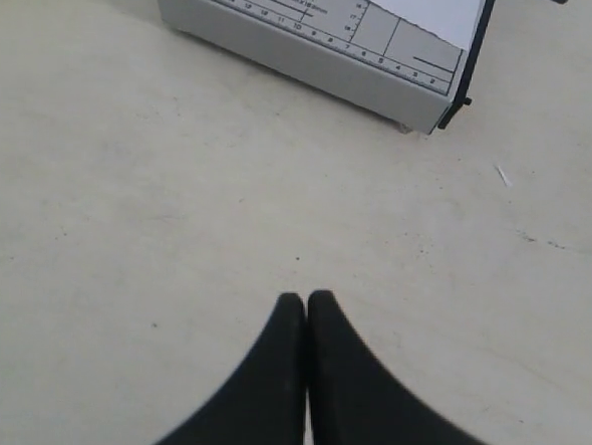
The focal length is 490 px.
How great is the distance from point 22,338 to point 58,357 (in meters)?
0.02

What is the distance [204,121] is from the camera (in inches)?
11.31

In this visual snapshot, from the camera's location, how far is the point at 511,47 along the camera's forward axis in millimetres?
346

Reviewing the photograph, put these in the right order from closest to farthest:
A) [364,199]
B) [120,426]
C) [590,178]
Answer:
[120,426] < [364,199] < [590,178]

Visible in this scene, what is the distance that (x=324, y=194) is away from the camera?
10.90 inches

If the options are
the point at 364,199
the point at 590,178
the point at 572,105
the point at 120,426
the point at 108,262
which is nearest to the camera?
the point at 120,426

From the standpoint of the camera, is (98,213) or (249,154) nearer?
(98,213)

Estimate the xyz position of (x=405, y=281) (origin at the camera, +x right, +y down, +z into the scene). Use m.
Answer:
(0.058, 0.031, 0.261)

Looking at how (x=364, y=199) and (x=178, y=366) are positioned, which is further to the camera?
(x=364, y=199)

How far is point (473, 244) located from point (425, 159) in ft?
0.19

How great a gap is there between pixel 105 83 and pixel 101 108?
0.060 ft

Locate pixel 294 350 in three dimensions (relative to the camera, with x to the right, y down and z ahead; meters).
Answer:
(0.000, 0.023, 0.090)

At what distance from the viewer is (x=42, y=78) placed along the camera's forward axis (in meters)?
0.29

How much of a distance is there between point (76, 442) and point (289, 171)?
0.16 m

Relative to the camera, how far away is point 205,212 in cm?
26.3

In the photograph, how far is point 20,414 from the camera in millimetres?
212

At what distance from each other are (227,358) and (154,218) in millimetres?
81

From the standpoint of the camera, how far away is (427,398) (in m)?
0.24

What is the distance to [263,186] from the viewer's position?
27.4cm

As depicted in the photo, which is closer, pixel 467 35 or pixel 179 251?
pixel 179 251

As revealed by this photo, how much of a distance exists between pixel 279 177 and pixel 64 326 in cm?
12.9

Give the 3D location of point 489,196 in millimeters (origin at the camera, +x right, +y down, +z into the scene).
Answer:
(114, -15, 290)

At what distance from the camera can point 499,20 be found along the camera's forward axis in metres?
0.36
